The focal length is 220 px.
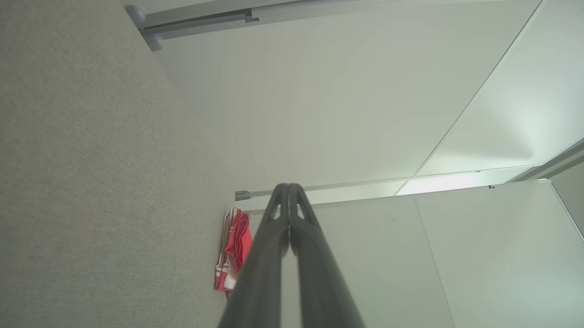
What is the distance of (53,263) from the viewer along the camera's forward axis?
15.6 centimetres

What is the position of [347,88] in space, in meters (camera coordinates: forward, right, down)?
(0.735, 0.184, -0.287)

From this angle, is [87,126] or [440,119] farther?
[440,119]

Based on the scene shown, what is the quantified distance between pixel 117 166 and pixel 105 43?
131 millimetres

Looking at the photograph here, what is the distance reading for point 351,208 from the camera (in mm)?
1164

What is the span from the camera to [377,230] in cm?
109.6

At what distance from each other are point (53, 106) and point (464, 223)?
1417 mm

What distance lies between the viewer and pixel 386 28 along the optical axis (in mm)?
580

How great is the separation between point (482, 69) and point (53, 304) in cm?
105.1

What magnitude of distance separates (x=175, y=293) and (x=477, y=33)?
92.4 cm

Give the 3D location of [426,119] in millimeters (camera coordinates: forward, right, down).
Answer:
(861, 526, -218)

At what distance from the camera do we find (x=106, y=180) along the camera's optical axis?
21.3 centimetres

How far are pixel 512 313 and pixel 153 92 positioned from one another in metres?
1.467

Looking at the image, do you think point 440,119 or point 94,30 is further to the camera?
point 440,119

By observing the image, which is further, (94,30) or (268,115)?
(268,115)

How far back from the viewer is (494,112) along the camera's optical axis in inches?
31.87

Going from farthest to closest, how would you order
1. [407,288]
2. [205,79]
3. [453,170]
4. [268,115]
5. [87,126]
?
[453,170]
[407,288]
[268,115]
[205,79]
[87,126]

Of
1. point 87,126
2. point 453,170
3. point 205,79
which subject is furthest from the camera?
point 453,170

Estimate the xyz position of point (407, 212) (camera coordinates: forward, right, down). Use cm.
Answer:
(113.1, 59.2, 19.1)

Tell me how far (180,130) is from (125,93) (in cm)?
14.1

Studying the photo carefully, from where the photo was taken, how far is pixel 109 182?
0.709ft

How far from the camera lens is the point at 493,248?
1019 mm

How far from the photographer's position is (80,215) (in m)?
0.182
